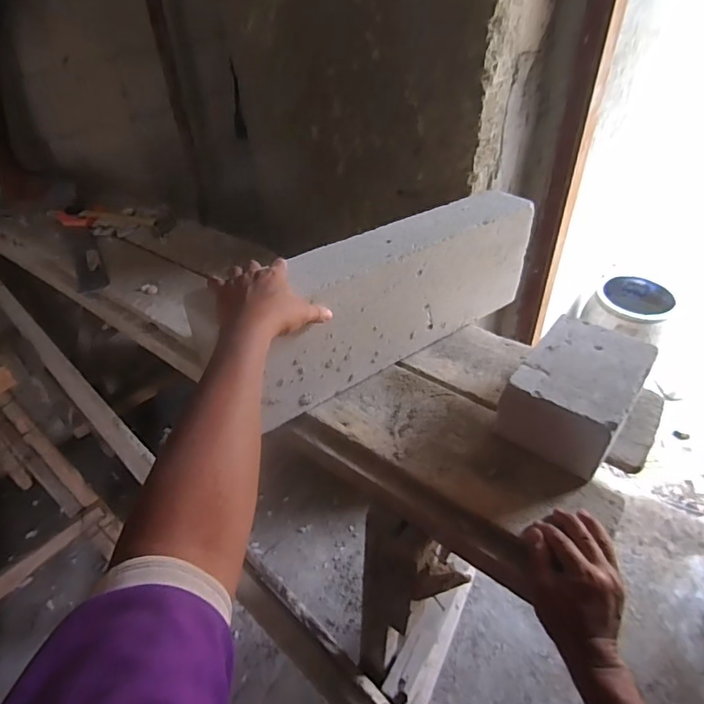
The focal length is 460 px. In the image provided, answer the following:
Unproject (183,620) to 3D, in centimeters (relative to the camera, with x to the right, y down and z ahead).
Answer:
(-9.4, 14.9, 25.6)

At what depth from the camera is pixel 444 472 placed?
59.4 centimetres

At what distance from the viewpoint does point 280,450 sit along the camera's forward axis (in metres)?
1.773

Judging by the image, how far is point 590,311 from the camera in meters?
1.965

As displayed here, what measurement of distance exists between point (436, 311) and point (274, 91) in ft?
2.465

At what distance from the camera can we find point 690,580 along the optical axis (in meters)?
1.352

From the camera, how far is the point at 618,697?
406 millimetres

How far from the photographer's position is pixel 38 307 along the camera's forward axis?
1.681 meters

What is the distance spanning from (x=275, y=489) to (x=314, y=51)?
4.565 ft

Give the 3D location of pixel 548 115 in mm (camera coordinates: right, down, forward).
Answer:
(431, -519, 1009)

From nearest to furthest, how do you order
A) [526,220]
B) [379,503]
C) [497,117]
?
[379,503] < [526,220] < [497,117]

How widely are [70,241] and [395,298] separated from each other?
0.911m

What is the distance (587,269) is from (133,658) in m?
2.482

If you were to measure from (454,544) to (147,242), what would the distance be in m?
1.016

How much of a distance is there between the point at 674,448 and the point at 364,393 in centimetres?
168.9

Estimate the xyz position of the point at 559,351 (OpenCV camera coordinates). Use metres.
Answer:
(0.281, 0.000, 0.622)

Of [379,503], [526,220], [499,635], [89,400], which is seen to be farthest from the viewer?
[499,635]

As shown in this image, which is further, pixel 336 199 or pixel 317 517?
pixel 317 517

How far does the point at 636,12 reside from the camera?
119.2 centimetres

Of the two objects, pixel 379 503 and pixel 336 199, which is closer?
pixel 379 503

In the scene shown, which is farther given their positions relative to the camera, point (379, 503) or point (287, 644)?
point (287, 644)

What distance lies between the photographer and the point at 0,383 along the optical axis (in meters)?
1.106

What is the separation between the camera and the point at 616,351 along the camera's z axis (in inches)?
24.32
